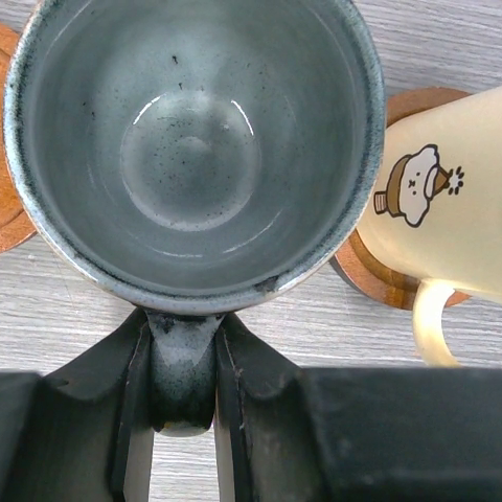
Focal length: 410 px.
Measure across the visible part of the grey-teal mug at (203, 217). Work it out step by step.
Real size ~ 6.9 cm
Edge pixels: (30, 217), (359, 217)
Size in pixels = 359 - 30 = 329 px
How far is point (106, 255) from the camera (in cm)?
9.9
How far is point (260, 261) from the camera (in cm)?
10.5
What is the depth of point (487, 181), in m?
0.118
